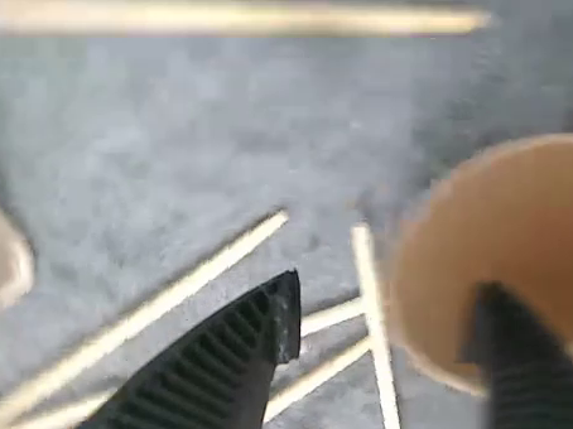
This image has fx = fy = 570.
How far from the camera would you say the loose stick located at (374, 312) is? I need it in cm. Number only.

19.6

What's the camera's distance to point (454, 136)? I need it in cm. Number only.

16.5

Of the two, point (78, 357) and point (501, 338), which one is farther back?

point (78, 357)

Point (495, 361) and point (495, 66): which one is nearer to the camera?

point (495, 361)

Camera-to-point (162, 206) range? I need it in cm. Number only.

18.7

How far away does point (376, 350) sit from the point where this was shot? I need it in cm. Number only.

20.2

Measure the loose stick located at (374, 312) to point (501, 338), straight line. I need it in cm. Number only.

9.2

